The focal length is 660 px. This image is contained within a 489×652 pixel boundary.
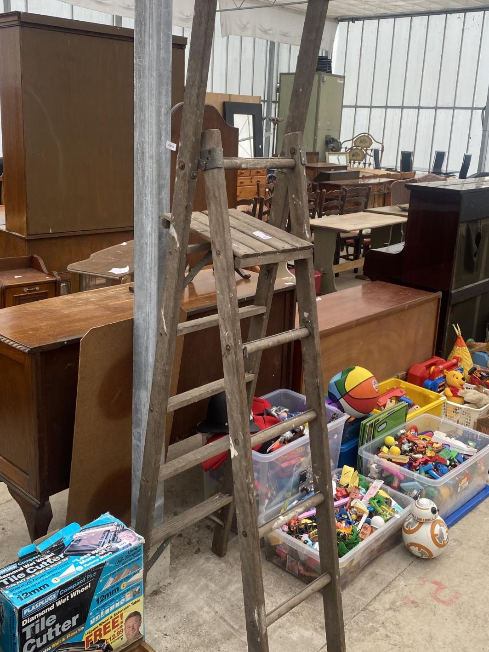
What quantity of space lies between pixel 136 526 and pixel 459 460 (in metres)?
1.80

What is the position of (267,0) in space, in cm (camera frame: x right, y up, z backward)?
(53, 758, -1490)

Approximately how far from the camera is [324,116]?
48.2 feet

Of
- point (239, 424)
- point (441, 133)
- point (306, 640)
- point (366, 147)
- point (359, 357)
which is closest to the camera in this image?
point (239, 424)

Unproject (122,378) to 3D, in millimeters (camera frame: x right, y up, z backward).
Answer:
(-452, -194, -2465)

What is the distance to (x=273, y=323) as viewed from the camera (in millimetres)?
3403

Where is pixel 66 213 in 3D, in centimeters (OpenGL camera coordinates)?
(-118, 75, -433)

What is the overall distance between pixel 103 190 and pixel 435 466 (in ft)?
9.14

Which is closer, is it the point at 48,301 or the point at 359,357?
the point at 48,301

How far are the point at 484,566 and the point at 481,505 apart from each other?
0.52 metres

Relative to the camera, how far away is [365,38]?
18.0 metres

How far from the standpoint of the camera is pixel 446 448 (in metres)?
3.46

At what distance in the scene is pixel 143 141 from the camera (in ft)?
7.11

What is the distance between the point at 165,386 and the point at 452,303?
302 cm

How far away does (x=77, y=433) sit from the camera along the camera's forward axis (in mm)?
2375

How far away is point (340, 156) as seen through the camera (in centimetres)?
1882

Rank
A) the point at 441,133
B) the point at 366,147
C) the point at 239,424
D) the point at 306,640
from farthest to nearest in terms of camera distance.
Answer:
1. the point at 441,133
2. the point at 366,147
3. the point at 306,640
4. the point at 239,424

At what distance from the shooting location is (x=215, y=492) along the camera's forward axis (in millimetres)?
3022

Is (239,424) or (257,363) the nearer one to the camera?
(239,424)

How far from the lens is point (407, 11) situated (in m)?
16.5

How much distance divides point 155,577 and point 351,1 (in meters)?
15.7

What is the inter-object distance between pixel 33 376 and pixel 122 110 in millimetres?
2617

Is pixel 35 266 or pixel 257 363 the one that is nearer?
pixel 257 363
